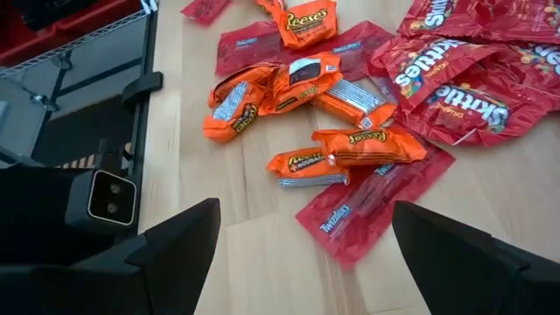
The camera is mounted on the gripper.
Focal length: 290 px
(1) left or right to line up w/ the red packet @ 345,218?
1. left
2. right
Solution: 2. right
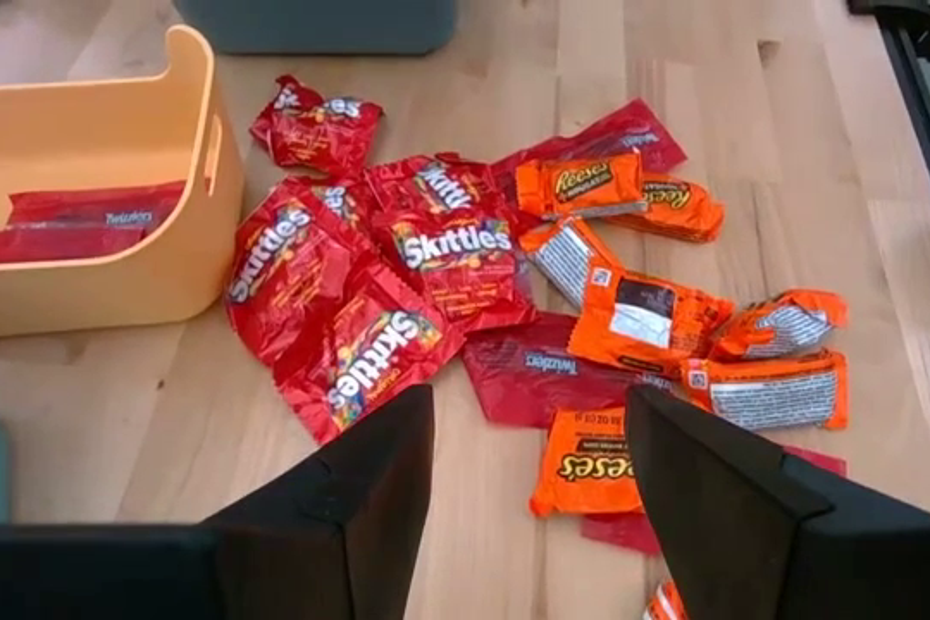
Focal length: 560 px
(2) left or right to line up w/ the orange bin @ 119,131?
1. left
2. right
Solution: 1. left
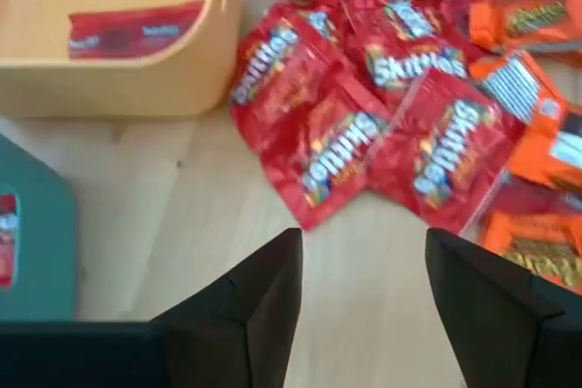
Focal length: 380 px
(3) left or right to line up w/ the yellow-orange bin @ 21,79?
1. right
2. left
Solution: 2. left
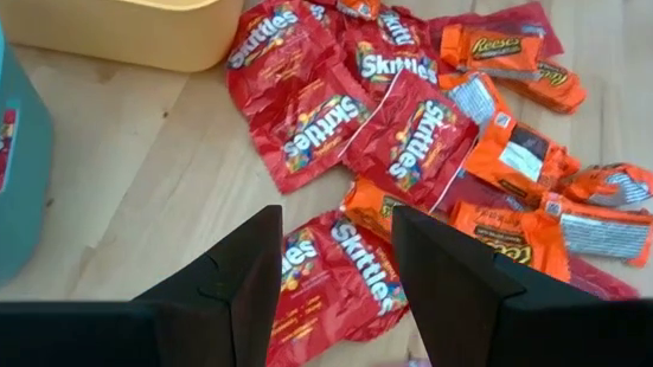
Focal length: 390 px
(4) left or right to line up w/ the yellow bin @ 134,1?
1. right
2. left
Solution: 2. left
